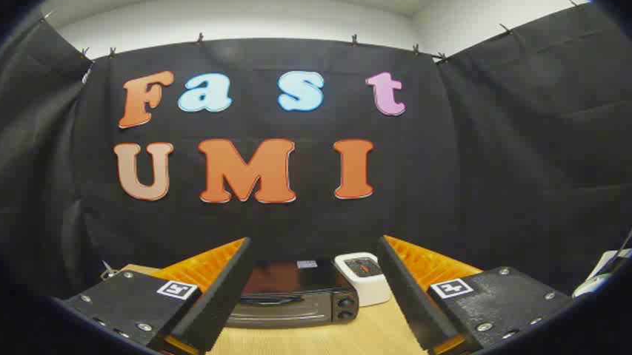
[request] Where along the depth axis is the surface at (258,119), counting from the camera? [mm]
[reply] 793 millimetres.
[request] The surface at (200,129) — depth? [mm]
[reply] 755 millimetres.
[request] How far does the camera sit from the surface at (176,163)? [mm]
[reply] 742 millimetres.
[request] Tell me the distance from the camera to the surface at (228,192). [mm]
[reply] 777 millimetres.
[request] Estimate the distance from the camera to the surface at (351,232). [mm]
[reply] 854 millimetres.
